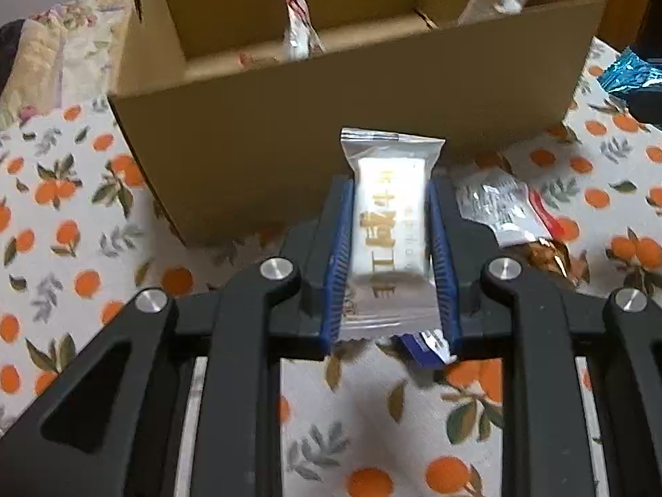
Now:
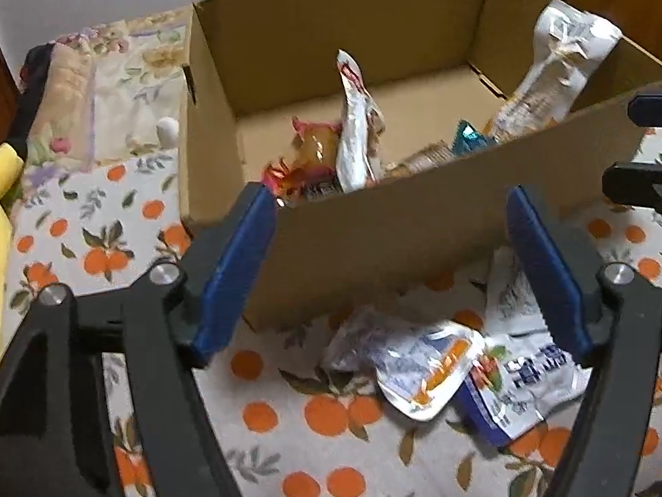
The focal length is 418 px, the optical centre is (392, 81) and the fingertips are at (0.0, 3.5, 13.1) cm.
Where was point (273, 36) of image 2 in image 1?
out of view
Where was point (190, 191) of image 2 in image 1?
[122, 74]
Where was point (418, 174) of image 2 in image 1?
[340, 51]
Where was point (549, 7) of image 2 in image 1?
out of view
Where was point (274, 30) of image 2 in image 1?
out of view
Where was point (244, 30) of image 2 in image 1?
out of view
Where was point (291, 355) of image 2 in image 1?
[221, 271]
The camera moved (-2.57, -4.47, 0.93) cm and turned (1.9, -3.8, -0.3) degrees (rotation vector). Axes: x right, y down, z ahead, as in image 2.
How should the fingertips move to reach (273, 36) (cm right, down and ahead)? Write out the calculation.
Match in image 1: out of view, so can't triangulate
Estimated depth ≈ 35.7 cm
Right of the camera ≈ -10.5 cm
Down from the camera ≈ -4.0 cm
From the fingertips = (right, down, depth) - fingertips = (-10.5, -4.0, 35.7) - (0.0, 3.5, 13.1) = (-10.5, -7.5, 22.6) cm
Between the fingers? no
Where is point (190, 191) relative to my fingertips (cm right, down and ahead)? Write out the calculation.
Match in image 1: (122, 74)
Lens distortion: too large to triangulate
Estimated depth ≈ 16.0 cm
Right of the camera ≈ -8.7 cm
Down from the camera ≈ 4.7 cm
From the fingertips = (right, down, depth) - fingertips = (-8.7, 4.7, 16.0) - (0.0, 3.5, 13.1) = (-8.7, 1.2, 2.9) cm
Between the fingers? no
